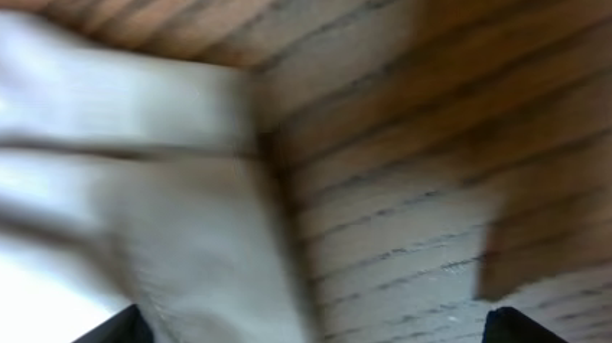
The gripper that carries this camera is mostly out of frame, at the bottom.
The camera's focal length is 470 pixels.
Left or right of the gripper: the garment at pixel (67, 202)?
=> left
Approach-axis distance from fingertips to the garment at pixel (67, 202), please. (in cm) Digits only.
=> 2.6
